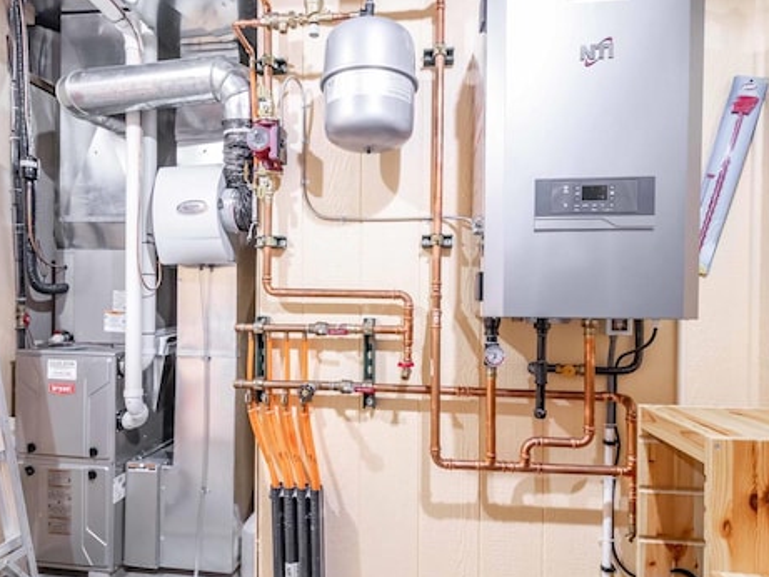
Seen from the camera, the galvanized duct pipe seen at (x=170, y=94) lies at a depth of 1.7 m.
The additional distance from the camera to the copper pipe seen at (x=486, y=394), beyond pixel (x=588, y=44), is 0.3 m.
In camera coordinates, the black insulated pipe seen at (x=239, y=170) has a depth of 1.6 m.
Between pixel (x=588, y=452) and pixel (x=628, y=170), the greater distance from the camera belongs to pixel (x=588, y=452).
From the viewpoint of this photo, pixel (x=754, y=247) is 1.4 m away.
